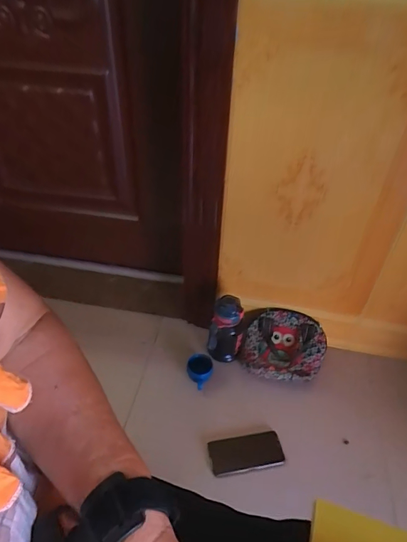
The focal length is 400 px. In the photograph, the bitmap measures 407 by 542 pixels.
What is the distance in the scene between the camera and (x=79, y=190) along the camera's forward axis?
3.524ft

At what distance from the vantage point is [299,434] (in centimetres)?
91.8

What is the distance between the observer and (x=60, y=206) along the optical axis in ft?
3.721

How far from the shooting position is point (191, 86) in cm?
85.5

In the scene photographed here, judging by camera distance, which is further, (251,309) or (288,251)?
(251,309)

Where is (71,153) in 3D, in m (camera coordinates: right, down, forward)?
(-0.367, -0.325, 1.104)

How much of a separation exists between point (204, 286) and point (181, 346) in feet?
0.688

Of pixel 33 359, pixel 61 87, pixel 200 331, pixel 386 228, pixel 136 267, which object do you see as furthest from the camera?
pixel 136 267

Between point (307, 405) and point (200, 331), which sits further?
point (200, 331)

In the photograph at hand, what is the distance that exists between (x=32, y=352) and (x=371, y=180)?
0.755m

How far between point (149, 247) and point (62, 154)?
1.240ft

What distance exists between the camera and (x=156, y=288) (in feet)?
4.135

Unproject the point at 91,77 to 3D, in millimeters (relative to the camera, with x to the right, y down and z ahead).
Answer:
(-268, -464, 951)

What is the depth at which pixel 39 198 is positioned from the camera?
1.110 metres

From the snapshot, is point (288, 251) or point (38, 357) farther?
point (288, 251)

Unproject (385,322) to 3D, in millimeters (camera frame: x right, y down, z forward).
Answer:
(468, 133, 1022)

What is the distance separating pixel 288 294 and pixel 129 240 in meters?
0.556

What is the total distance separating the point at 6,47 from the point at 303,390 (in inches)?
43.86

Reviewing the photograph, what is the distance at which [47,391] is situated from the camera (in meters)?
0.287

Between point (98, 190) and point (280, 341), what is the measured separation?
0.645 meters

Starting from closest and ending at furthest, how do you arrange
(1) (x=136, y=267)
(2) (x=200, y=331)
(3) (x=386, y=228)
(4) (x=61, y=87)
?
(3) (x=386, y=228), (4) (x=61, y=87), (2) (x=200, y=331), (1) (x=136, y=267)

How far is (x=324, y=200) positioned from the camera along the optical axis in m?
0.835

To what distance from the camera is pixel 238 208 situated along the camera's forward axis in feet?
3.062
